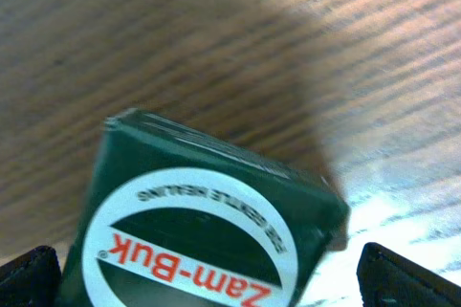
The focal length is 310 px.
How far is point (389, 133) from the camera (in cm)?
9.7
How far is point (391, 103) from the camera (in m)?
0.095
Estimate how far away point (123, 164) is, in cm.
7.6
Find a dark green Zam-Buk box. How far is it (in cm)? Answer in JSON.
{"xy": [208, 226], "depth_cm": 7.6}
